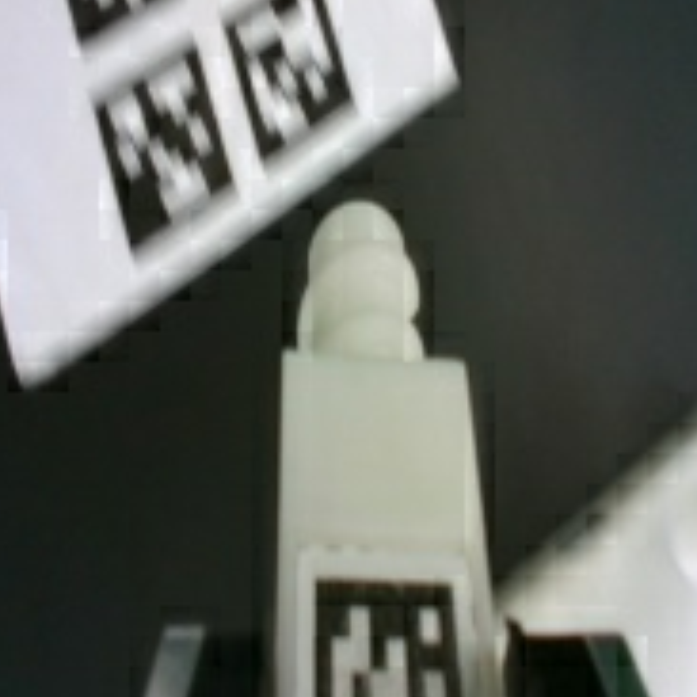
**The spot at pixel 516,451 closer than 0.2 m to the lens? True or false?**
false

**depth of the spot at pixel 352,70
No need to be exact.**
Approximately 0.29 m.

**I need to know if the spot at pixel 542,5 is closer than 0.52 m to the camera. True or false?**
true

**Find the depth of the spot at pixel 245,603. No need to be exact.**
I'd estimate 0.26 m.

